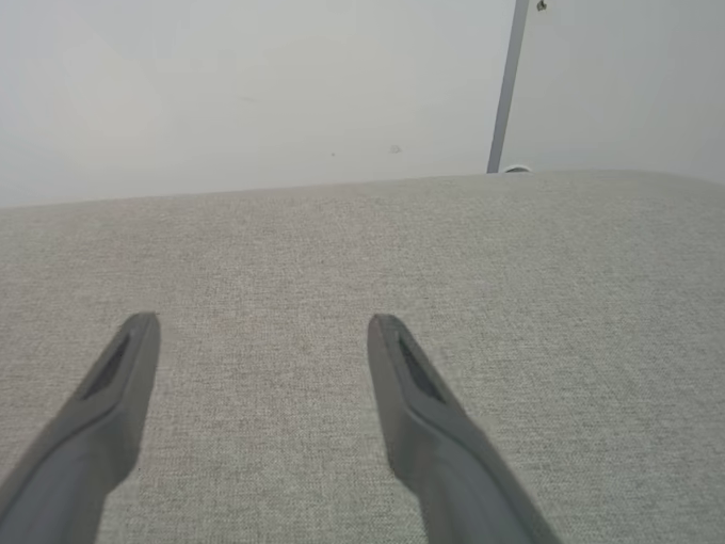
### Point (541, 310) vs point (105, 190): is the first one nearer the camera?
Yes

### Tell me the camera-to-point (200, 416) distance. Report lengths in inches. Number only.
8.0

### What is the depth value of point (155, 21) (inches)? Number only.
17.6

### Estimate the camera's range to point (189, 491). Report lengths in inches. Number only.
7.0

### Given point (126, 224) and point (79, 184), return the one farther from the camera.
point (79, 184)

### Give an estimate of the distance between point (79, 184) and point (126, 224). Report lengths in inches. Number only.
9.8

